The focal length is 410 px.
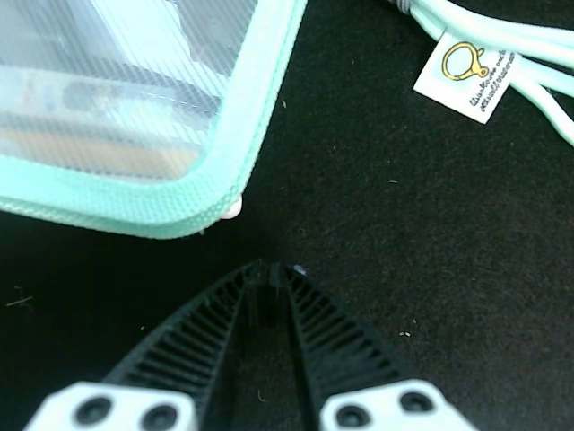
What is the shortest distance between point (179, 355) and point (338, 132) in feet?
0.322

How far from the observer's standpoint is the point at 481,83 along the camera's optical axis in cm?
15.6

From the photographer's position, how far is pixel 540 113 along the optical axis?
15.5 centimetres

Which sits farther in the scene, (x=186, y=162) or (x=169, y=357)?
(x=186, y=162)

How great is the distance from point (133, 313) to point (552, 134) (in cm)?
16.9

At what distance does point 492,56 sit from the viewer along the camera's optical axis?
15.6 centimetres

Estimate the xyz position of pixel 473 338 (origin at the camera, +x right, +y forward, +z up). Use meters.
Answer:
(0.067, 0.144, -0.045)

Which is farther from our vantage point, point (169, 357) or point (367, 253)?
point (367, 253)

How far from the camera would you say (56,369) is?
0.145 metres

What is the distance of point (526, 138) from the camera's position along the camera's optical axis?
15.3cm

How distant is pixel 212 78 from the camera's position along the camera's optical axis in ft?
0.510

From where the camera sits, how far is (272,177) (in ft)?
0.503

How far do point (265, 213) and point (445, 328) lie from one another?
7.6 centimetres

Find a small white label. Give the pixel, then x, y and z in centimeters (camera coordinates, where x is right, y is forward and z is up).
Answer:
(468, 71), at (7.0, 15.7, 5.3)

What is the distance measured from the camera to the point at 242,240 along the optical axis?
150 mm

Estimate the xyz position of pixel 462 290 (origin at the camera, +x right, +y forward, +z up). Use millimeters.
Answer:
(64, 146, -29)

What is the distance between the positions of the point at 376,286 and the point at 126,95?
4.58 inches
